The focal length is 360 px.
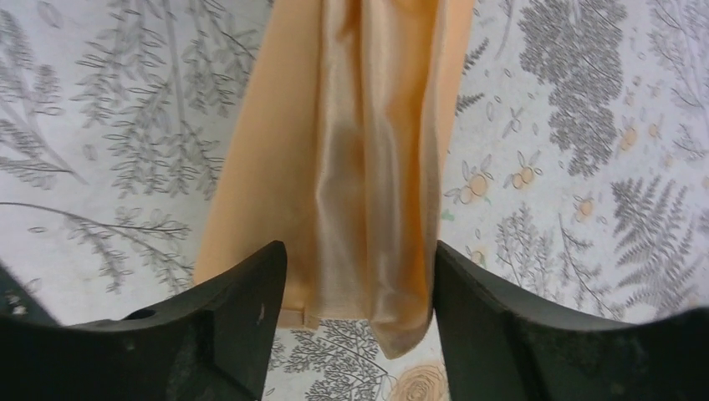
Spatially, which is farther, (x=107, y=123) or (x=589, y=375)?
(x=107, y=123)

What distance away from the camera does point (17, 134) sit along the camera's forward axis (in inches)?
4.91

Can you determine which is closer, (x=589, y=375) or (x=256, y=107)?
(x=589, y=375)

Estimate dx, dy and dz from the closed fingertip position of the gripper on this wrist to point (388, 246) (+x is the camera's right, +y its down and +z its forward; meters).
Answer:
(0.012, -0.003, -0.017)

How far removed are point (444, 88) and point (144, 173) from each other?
12.0cm

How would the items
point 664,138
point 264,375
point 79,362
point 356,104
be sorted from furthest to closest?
point 664,138
point 356,104
point 264,375
point 79,362

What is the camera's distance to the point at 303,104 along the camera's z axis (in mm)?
139

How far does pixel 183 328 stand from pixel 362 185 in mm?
89

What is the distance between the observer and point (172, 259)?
0.493 feet

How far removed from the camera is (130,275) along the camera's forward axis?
145 millimetres

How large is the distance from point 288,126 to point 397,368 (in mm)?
147

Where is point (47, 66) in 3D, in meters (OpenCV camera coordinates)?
(-0.108, -0.048, 0.125)

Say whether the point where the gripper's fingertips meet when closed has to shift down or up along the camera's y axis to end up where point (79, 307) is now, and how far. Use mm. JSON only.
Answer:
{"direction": "down", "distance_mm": 22}

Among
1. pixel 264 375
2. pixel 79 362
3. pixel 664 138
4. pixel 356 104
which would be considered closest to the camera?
pixel 79 362

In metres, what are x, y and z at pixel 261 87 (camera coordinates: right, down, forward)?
(-0.036, -0.044, 0.135)

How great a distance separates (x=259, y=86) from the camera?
0.444 ft

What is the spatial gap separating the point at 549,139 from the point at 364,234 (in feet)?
0.480

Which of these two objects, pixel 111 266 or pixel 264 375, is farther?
pixel 111 266

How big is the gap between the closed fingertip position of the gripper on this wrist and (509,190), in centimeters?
11.4

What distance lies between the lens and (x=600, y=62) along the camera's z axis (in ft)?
0.738

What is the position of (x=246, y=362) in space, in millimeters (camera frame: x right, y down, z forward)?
(-29, 41, 94)

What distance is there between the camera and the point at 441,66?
127 mm

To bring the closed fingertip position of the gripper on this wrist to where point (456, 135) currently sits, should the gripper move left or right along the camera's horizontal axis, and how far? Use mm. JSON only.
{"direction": "right", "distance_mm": 54}

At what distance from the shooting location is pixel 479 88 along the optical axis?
0.194 m

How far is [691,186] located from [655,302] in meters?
0.097

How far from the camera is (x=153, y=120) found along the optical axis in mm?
139

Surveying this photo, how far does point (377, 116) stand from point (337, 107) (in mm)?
18
